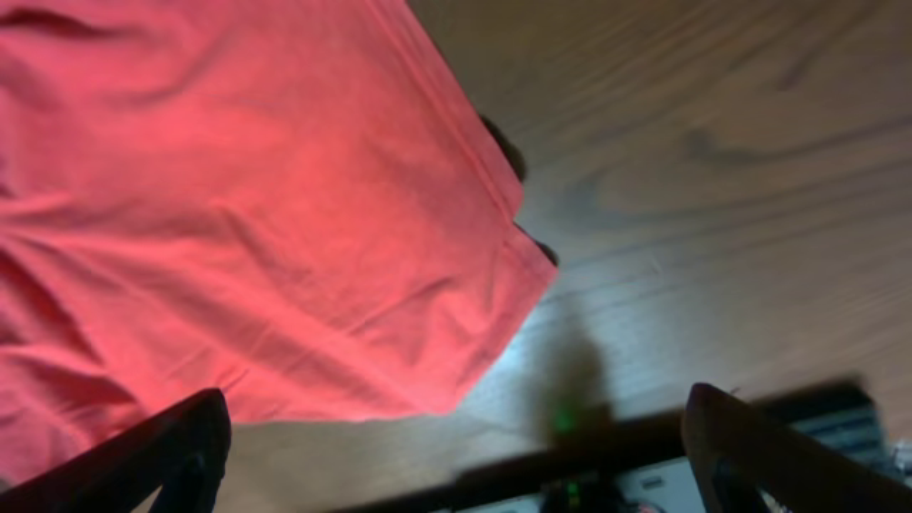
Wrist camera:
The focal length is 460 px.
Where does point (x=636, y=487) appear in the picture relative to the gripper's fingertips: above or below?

below

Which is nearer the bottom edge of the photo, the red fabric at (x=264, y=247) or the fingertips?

the fingertips

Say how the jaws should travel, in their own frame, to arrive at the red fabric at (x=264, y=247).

0.131 meters to the left / 0.056 meters down / 0.218 meters forward

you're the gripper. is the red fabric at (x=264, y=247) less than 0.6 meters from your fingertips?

yes

